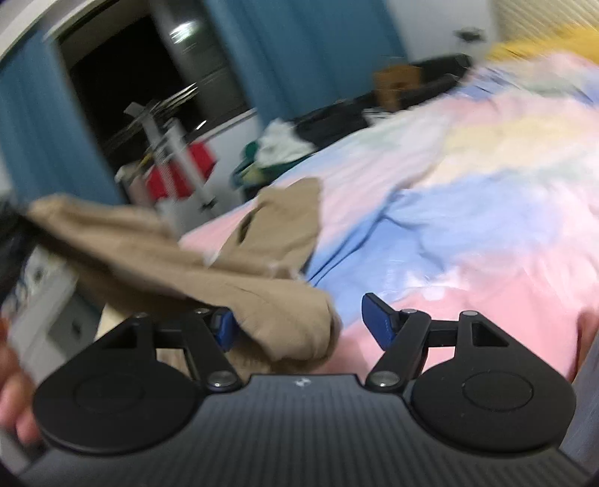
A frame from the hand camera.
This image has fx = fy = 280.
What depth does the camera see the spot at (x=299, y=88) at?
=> 1.70 meters
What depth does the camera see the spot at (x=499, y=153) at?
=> 0.41 meters
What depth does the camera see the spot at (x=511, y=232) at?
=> 0.27 meters
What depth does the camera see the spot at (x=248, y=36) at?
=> 1.47 meters
